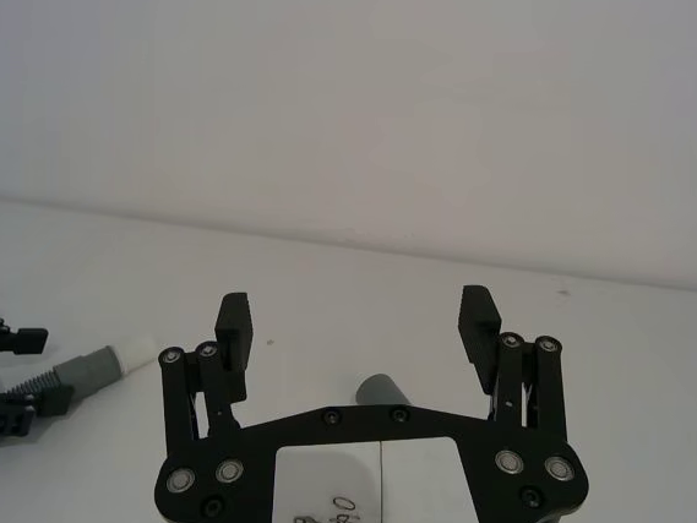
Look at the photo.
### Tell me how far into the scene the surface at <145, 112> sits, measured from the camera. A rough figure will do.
47 centimeters

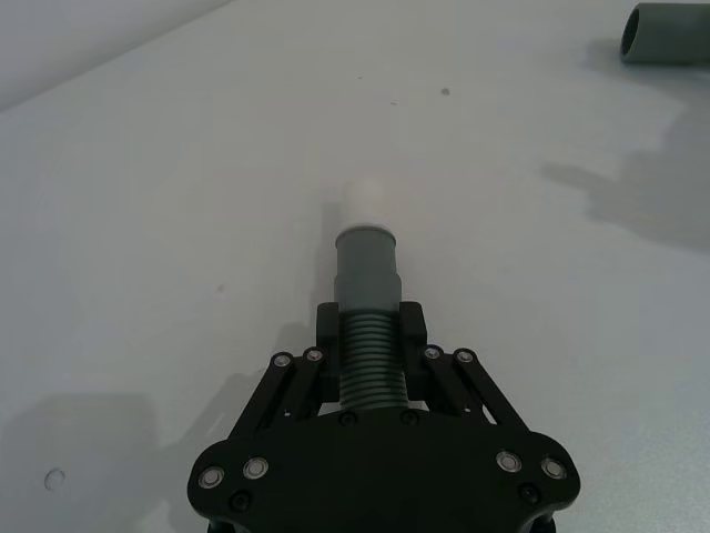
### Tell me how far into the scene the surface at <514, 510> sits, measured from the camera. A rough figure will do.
9 centimeters

